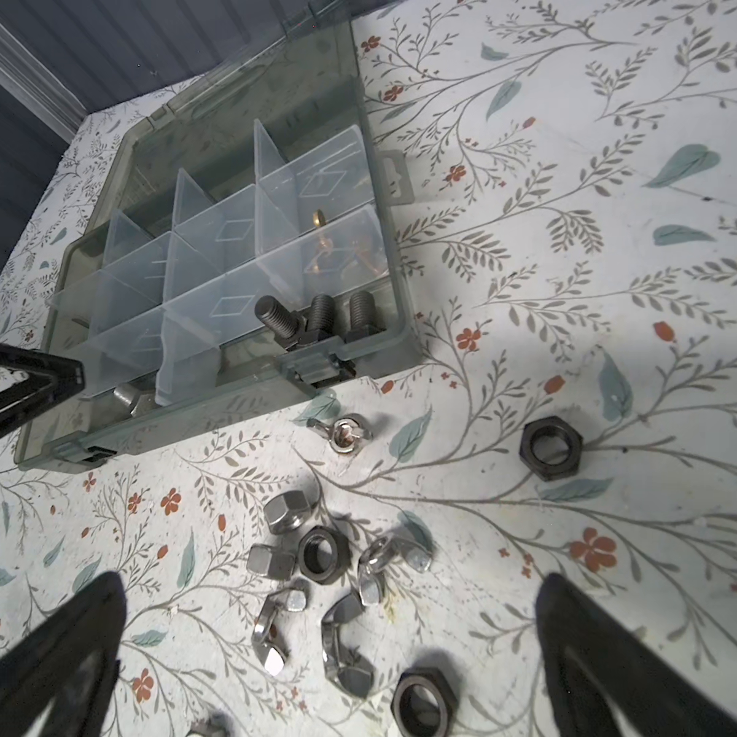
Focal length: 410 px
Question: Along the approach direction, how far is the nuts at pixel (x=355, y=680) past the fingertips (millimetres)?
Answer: around 44 mm

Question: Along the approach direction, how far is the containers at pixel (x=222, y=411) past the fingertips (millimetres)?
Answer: around 152 mm

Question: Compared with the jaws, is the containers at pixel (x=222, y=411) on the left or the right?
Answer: left

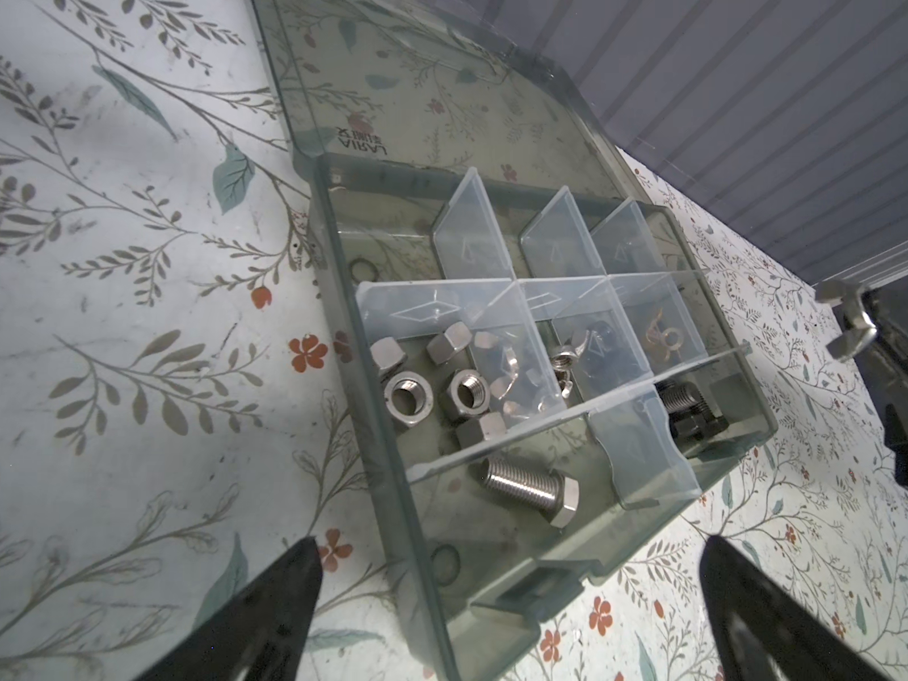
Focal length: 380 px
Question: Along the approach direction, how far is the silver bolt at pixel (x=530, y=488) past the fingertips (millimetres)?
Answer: around 76 mm

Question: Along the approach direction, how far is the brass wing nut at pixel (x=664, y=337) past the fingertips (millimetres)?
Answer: around 190 mm

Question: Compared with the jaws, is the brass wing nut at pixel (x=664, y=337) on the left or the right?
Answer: right

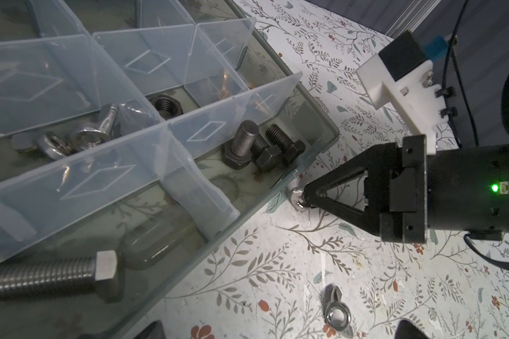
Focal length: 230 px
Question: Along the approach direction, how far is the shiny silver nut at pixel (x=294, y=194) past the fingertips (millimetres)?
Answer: around 137 mm

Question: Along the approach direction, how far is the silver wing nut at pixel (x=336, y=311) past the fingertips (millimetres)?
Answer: around 74 mm

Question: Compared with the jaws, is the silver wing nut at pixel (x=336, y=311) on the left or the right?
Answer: right

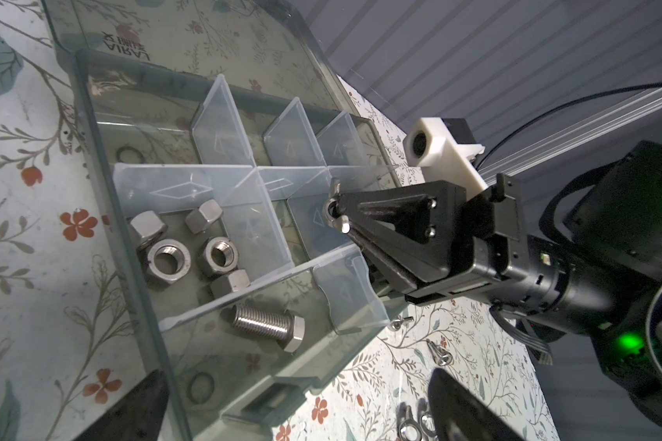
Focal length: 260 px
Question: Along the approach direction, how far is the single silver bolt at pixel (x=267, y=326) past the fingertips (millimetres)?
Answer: around 67 mm

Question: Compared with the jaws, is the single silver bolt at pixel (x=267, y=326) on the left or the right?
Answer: left

